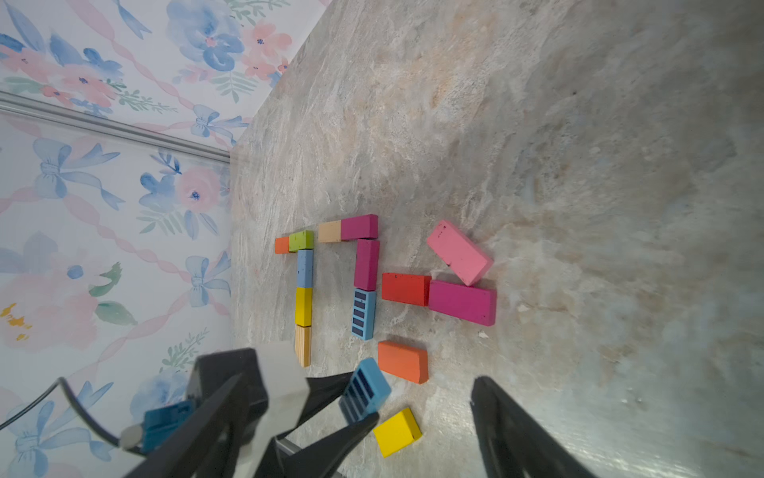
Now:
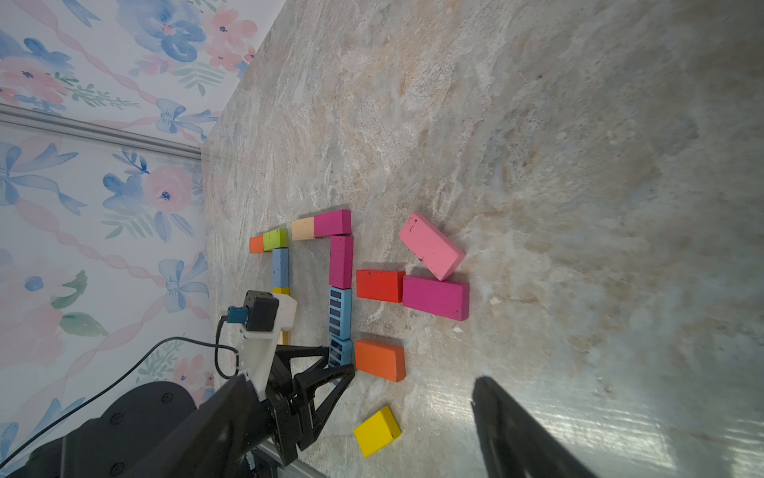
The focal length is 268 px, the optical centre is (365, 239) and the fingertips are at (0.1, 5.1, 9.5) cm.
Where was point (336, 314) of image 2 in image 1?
[360, 315]
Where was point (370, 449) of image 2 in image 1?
[389, 450]
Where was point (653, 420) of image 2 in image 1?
[685, 432]
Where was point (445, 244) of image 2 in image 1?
[474, 251]
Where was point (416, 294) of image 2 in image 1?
[442, 299]
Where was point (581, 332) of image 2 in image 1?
[611, 341]
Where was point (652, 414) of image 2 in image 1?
[684, 427]
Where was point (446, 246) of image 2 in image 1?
[474, 252]
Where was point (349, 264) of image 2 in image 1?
[374, 267]
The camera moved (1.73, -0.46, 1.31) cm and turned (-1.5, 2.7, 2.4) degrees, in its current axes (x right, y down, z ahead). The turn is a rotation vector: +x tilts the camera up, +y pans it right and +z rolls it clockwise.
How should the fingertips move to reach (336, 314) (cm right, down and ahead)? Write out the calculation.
In image 1: (360, 315)
Lens distortion: small
Without the rotation = (360, 315) rotated by (1.5, -2.7, -2.4) degrees = (350, 308)
Shift in x = 350 - 336 = 14 px
Pixels from centre = 350 - 365 = -15 px
Depth = (focal length · move right - pixels from centre · move ahead) / shift = (268 · 1.73 - (-15) · 1.31) / 14 = (463.64 - (-19.65)) / 14 = 483.29 / 14 = 34.5 cm
Right of the camera ≈ -3.7 cm
Down from the camera ≈ 9.0 cm
Offset = (right, down, depth) - fingertips = (-3.7, 9.0, 34.5) - (0.1, 5.1, 9.5) = (-3.8, 3.9, 25.0) cm
Would closing now pinch that exact spot? no
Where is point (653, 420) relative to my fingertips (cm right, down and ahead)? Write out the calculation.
In image 1: (685, 432)
Lens distortion: small
Without the rotation = (685, 432) rotated by (1.5, -2.7, -2.4) degrees = (658, 400)
Shift in y = 400 - 420 = -20 px
Pixels from centre = 400 - 239 = 161 px
Depth = (focal length · move down - pixels from centre · move ahead) / shift = (268 · (-0.46) - 161 · 1.31) / (-20) = (-123.28 - 210.91) / (-20) = -334.19 / (-20) = 16.7 cm
Right of the camera ≈ 18.0 cm
Down from the camera ≈ 10.5 cm
Offset = (right, down, depth) - fingertips = (18.0, 10.5, 16.7) - (0.1, 5.1, 9.5) = (17.9, 5.4, 7.2) cm
Would closing now pinch that exact spot? no
